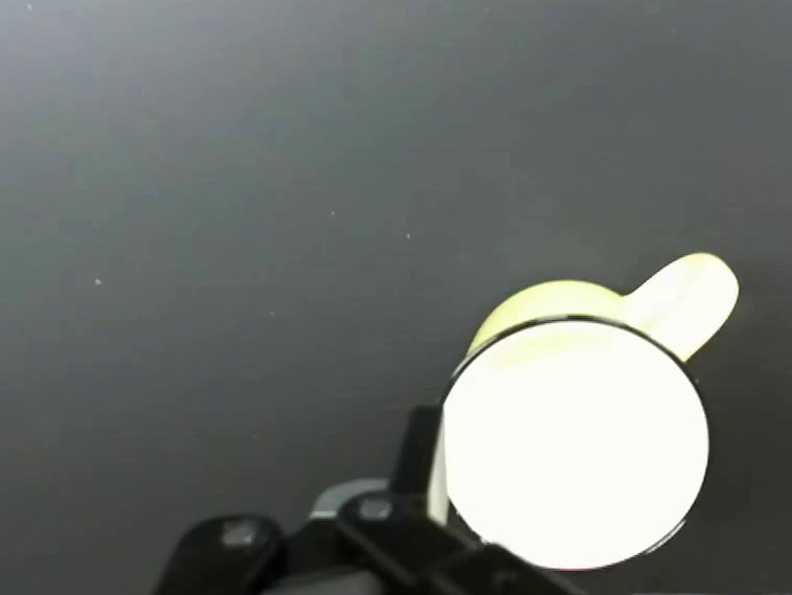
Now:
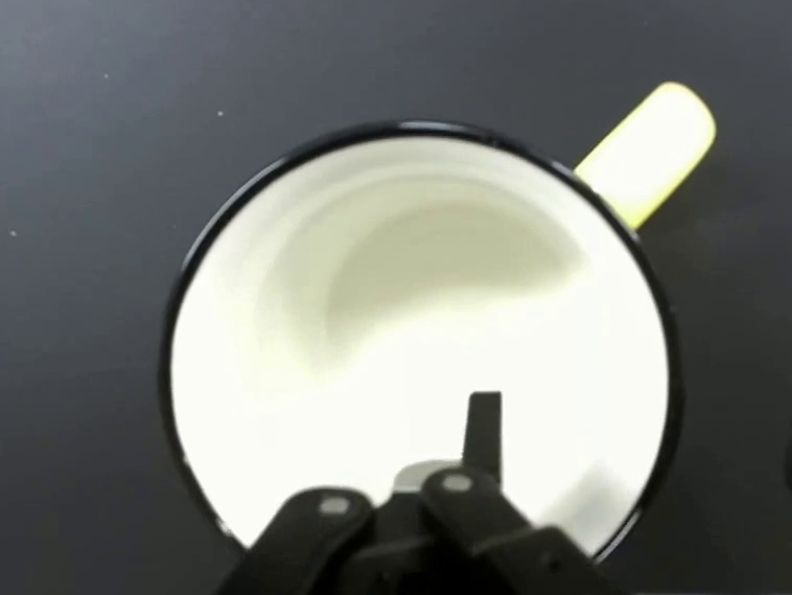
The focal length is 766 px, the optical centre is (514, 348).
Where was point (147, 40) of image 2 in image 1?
[363, 191]
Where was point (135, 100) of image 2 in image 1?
[355, 229]
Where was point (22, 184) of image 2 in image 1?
[281, 282]
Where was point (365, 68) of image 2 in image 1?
[506, 207]
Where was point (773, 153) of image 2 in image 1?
[776, 258]
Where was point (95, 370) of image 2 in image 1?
[328, 398]
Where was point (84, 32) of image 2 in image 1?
[321, 186]
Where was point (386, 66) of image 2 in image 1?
[519, 205]
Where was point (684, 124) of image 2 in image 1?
[718, 293]
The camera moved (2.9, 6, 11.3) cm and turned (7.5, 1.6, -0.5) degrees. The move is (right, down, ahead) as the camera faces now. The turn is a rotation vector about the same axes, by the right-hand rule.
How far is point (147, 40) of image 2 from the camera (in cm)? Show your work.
Same point in image 1: (363, 191)
Lens distortion: small
With the camera's turn undone = (363, 191) rotated by (-7.5, -1.6, 0.5) degrees = (344, 291)
Disparity in y = 291 − 40 = 251 px
Pixels from centre = 291 − 348 = -57 px
Depth = (focal length × move down − pixels from centre × move ahead) / disparity = (766 × 6 − (-57) × 11.3) / 251 = (4596 − (-644.1)) / 251 = 5240.1 / 251 = 20.9 cm
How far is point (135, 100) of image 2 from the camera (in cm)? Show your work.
Same point in image 1: (355, 229)
Lens distortion: small
With the camera's turn undone = (355, 229) rotated by (-7.5, -1.6, 0.5) degrees = (335, 328)
Disparity in y = 328 − 100 = 228 px
Pixels from centre = 328 − 348 = -20 px
Depth = (focal length × move down − pixels from centre × move ahead) / disparity = (766 × 6 − (-20) × 11.3) / 228 = (4596 − (-226)) / 228 = 4822 / 228 = 21.1 cm
